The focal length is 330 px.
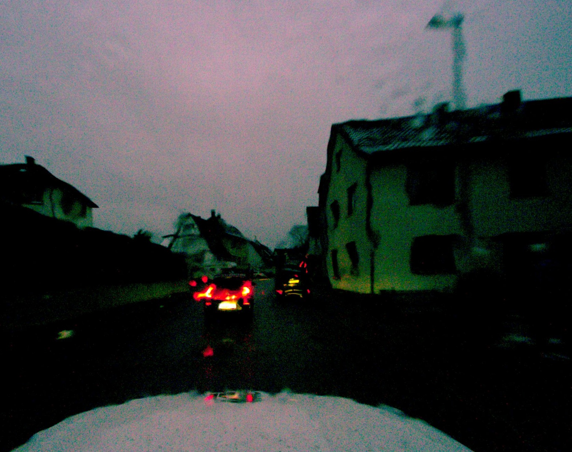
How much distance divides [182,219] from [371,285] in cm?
4243

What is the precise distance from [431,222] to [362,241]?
8.44 ft

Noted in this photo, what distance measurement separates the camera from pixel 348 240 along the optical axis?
16677 mm

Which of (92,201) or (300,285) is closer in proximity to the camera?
(300,285)

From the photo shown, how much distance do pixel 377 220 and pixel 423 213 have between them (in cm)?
166

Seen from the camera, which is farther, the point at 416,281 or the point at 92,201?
the point at 92,201

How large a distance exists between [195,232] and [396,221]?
134 ft

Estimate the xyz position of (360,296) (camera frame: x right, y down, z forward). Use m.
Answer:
(3.07, 2.95, 14.44)

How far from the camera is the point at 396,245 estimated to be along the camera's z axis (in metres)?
13.8

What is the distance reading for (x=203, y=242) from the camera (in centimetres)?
5015

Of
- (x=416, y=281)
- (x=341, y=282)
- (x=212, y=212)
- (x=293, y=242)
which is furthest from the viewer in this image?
(x=212, y=212)

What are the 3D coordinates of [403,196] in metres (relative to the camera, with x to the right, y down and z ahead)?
(4.46, -1.05, 14.04)

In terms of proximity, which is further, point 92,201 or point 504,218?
point 92,201

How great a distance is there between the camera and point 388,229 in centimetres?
1390

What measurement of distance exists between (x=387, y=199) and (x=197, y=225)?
1617 inches

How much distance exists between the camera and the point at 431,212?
45.7 feet

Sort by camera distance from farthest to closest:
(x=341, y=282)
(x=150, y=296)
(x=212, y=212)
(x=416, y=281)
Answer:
(x=212, y=212), (x=341, y=282), (x=150, y=296), (x=416, y=281)

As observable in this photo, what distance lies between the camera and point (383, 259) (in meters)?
13.7

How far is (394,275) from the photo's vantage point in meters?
13.6

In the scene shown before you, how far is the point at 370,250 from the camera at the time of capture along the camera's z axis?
13.8 metres

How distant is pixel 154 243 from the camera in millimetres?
18326

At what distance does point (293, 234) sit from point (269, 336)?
35139 millimetres

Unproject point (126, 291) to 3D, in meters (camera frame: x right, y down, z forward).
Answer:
(-7.19, 2.85, 13.78)
